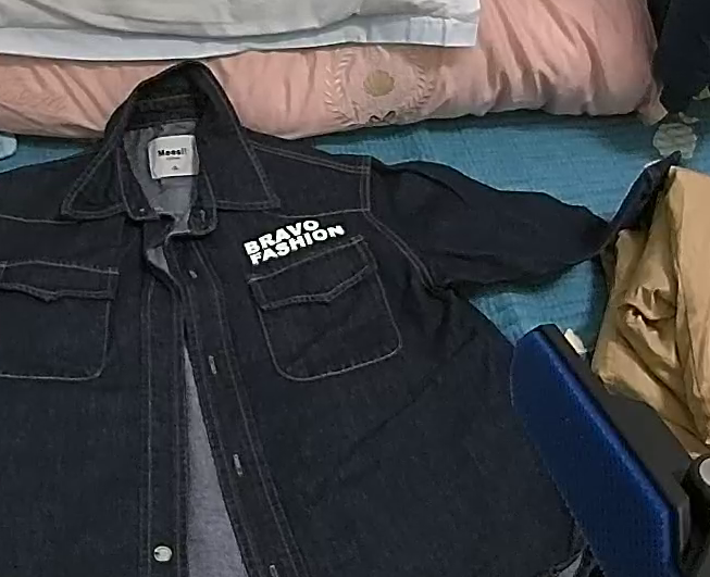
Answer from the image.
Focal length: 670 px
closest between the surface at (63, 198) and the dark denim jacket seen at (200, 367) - The dark denim jacket seen at (200, 367)
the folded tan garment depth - 55.6 cm
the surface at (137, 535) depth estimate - 46.7 cm
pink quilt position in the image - (518, 29)
